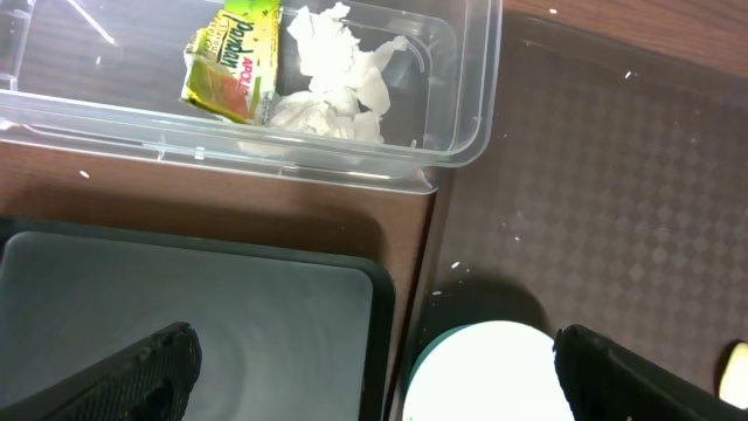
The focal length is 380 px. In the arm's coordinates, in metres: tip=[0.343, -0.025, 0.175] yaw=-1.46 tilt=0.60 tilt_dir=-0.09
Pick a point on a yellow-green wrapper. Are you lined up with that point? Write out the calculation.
Yellow-green wrapper: at (231, 47)
Going straight down, the gripper lands at: (341, 289)
Gap right in the image ~ -0.079 m
Gap up in the image ~ 0.164 m
Image right, in the arm's axes = (cos(yaw), sin(yaw)) = (cos(-1.46), sin(-1.46)) = (0.111, -0.994)
Image up, in the arm's axes = (-sin(yaw), cos(yaw)) = (0.994, 0.111)
Move = gap right * image right + gap up * image up = -0.079 * (0.111, -0.994) + 0.164 * (0.994, 0.111) = (0.154, 0.097) m
Target = tip + move = (0.343, -0.025) + (0.154, 0.097) = (0.497, 0.072) m
Distance to move = sqrt(0.154**2 + 0.097**2) = 0.182 m
Lined up (within 0.02 m)? 0.182 >= 0.02, so no
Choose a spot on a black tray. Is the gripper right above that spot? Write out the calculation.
Black tray: at (12, 226)
Going straight down, the gripper lands at: (341, 289)
Gap right in the image ~ -0.219 m
Gap up in the image ~ 0.040 m
Image right, in the arm's axes = (cos(yaw), sin(yaw)) = (cos(-1.46), sin(-1.46)) = (0.111, -0.994)
Image up, in the arm's axes = (-sin(yaw), cos(yaw)) = (0.994, 0.111)
Move = gap right * image right + gap up * image up = -0.219 * (0.111, -0.994) + 0.040 * (0.994, 0.111) = (0.015, 0.222) m
Target = tip + move = (0.343, -0.025) + (0.015, 0.222) = (0.358, 0.197) m
Distance to move = sqrt(0.015**2 + 0.222**2) = 0.223 m
Lined up (within 0.02 m)? 0.223 >= 0.02, so no
